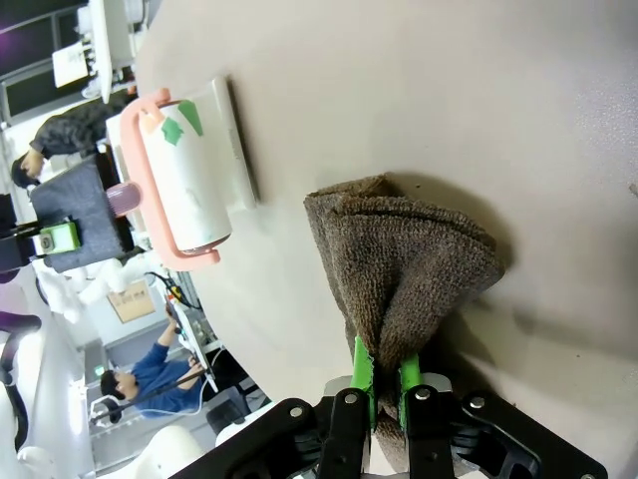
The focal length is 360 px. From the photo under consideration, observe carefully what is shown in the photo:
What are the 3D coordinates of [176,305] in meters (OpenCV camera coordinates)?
(-0.836, 0.339, 2.105)

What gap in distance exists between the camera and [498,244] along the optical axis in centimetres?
11.8

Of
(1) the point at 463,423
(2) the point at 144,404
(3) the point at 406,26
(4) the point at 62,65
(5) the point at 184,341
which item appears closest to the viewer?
(1) the point at 463,423

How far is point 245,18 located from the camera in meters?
0.200

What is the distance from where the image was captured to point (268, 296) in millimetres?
348

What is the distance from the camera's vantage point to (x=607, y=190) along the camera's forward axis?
0.078 metres

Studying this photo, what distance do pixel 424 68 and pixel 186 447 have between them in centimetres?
77.8

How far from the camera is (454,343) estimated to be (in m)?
0.155

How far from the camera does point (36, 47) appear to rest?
354.0 centimetres

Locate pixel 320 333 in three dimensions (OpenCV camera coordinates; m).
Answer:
(0.005, 0.064, 0.276)

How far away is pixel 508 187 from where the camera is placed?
10.7cm

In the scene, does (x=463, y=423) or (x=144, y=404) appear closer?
(x=463, y=423)

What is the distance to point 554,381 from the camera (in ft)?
0.366

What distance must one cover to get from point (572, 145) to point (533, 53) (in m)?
0.029

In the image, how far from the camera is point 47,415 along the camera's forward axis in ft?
9.147

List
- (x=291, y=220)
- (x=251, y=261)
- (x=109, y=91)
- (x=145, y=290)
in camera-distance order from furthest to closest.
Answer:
(x=145, y=290) → (x=109, y=91) → (x=251, y=261) → (x=291, y=220)

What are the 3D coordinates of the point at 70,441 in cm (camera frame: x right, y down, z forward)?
(-262.1, 205.6, 290.3)

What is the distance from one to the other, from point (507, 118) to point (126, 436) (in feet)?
15.139

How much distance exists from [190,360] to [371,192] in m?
2.426

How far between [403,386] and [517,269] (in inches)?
2.25

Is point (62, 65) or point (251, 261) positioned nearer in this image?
point (251, 261)

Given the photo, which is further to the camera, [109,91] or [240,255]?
[109,91]

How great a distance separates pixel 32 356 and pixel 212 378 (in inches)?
99.69
